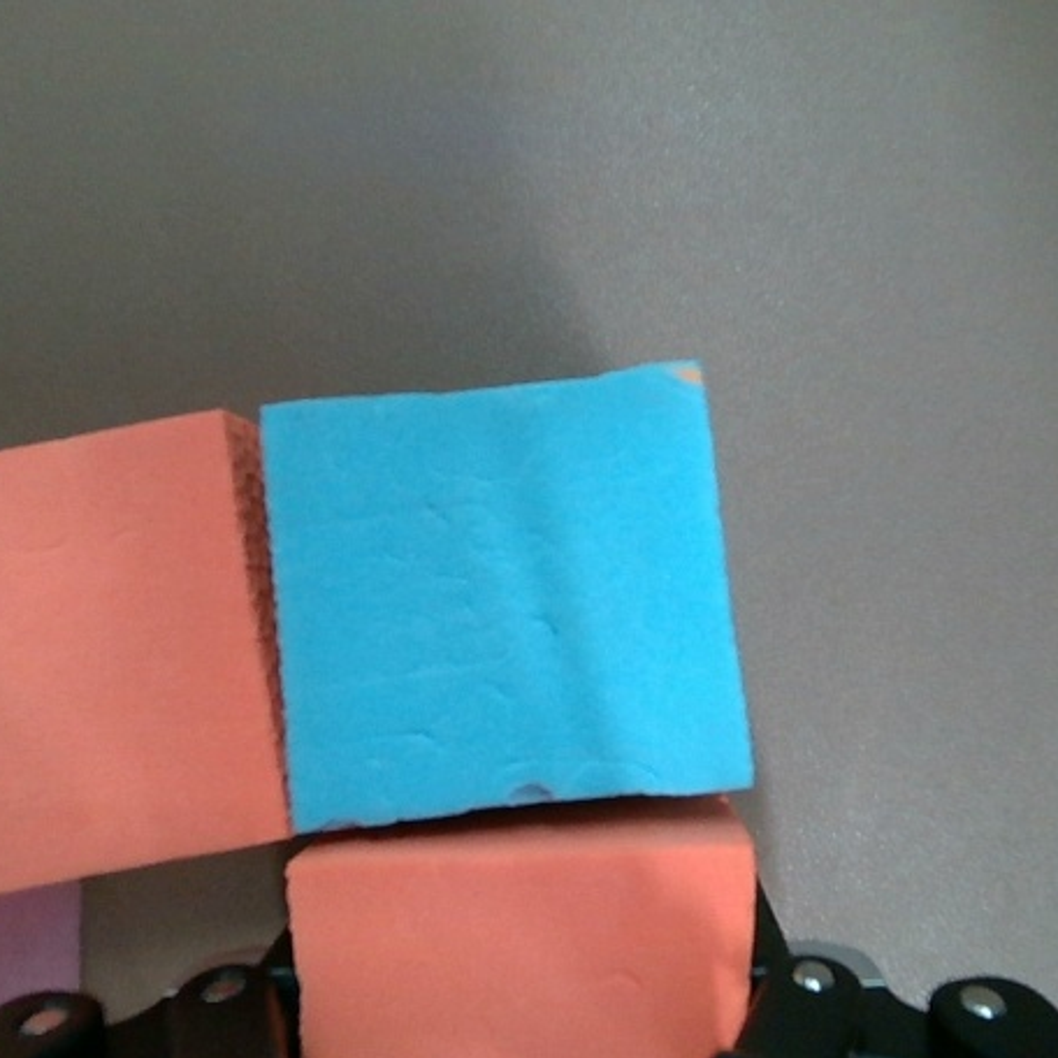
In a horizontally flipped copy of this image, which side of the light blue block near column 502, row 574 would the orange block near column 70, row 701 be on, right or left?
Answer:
right
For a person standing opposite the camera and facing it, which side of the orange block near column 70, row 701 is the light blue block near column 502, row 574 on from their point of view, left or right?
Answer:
left
